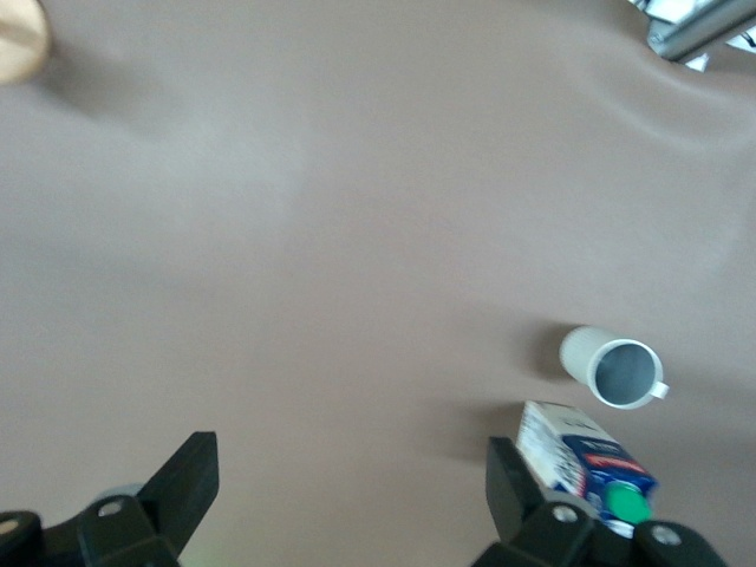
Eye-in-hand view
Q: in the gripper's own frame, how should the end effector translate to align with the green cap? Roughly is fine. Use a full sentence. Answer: The gripper is lined up with the green cap once it moves 241 millimetres right and 162 millimetres down.
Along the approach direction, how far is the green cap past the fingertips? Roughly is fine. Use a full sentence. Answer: Along the tool axis, the green cap sits beyond the tool tip by 251 millimetres.
